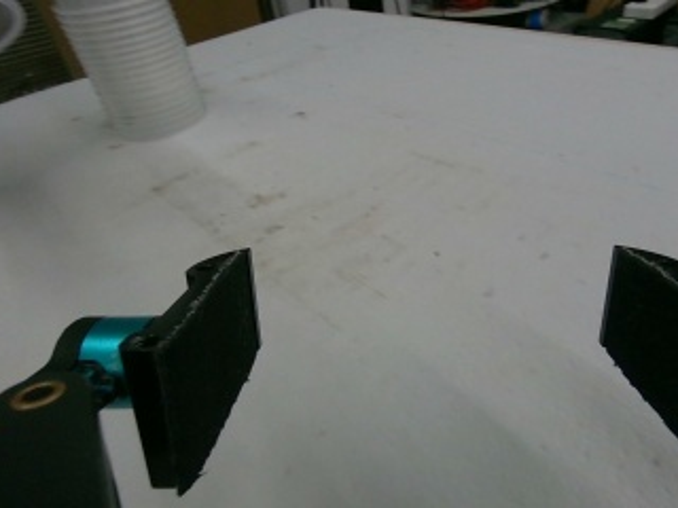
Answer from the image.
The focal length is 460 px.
Q: How far does the camera sit from the surface at (159, 280)? Reply in plain English.
A: From the viewpoint of this photo, the surface at (159, 280) is 216 mm away.
Q: What's the spatial distance between the surface at (253, 401) and the cup @ (145, 64)? Reply in plain English.
A: The direct distance between the surface at (253, 401) and the cup @ (145, 64) works out to 265 mm.
